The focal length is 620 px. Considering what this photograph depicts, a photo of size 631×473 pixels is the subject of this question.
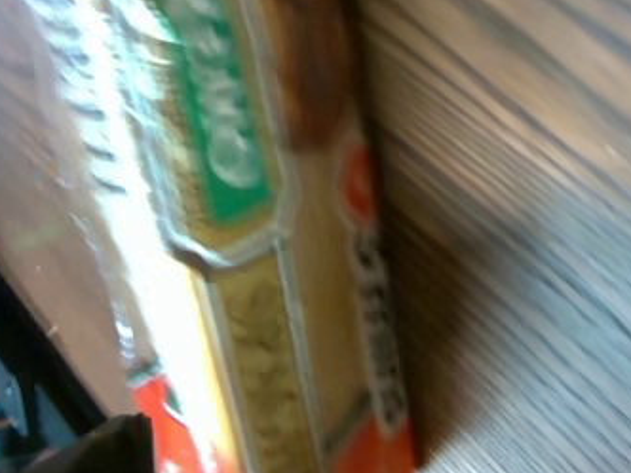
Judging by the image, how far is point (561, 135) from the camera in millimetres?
102

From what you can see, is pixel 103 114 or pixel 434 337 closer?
pixel 103 114

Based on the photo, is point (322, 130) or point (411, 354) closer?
point (322, 130)

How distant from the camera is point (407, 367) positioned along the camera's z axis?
0.157m

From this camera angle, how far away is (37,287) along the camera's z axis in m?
0.385

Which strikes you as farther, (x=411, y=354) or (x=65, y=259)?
(x=65, y=259)

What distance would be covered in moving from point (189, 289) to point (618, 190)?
0.078m

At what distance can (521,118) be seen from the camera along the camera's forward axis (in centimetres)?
10.6

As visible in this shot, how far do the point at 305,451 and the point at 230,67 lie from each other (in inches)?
3.21

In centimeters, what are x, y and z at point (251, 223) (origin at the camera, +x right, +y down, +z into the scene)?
(-1.1, -0.3, 11.7)

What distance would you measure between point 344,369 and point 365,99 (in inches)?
2.37

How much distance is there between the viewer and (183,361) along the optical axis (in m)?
0.126

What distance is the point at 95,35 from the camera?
11.1 cm

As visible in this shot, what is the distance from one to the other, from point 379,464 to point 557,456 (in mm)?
45

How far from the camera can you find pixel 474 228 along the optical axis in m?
0.124

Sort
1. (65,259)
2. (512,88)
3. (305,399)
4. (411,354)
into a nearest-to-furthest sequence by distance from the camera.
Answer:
(512,88) → (305,399) → (411,354) → (65,259)

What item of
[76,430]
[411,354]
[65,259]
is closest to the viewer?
[411,354]

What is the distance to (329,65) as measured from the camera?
122mm

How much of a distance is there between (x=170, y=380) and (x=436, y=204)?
66 millimetres

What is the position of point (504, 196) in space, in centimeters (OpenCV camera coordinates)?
(3.7, -0.8, 11.5)

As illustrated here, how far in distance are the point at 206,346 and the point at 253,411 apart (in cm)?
1.8

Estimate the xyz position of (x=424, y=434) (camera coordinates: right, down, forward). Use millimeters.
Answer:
(29, 52, 162)

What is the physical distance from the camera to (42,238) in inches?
13.44
